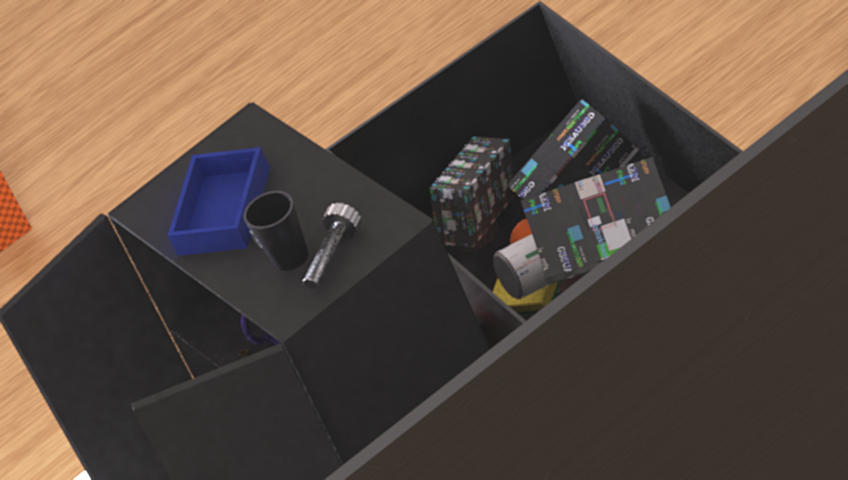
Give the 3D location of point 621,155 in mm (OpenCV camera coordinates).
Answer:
(286, -122, 5056)

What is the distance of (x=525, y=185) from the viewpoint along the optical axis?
5.03 metres

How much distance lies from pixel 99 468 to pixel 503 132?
2.739 ft

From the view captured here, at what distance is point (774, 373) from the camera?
444.6cm

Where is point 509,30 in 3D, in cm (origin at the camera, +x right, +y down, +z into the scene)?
(12.7, -31.1, 517.9)

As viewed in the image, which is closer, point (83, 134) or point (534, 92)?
point (534, 92)

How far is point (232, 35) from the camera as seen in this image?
717.8 centimetres

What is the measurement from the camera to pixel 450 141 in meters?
5.22

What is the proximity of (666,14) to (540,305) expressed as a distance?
195.4cm

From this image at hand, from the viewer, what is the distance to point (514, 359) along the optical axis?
4.16 metres

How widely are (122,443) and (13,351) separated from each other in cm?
180.8

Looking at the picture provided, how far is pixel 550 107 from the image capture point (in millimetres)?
5294

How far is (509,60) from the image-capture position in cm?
520.7

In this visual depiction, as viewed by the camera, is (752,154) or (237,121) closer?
(752,154)

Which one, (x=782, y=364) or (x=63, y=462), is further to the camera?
(x=63, y=462)

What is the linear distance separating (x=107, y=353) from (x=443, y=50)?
2.20 metres

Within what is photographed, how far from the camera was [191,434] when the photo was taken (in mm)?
4515
